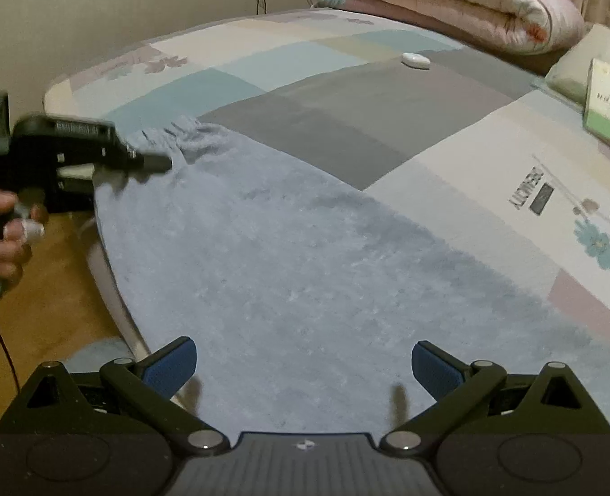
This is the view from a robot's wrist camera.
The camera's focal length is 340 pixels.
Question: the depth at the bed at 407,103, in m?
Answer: around 0.405 metres

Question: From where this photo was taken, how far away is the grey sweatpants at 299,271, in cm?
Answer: around 21.8 centimetres

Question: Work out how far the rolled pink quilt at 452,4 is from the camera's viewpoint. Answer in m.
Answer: around 0.719 metres

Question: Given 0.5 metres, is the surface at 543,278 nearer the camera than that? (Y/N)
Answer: Y

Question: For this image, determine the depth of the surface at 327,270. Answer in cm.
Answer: around 21.8 centimetres

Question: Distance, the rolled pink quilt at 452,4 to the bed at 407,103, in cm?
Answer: around 68.0 centimetres

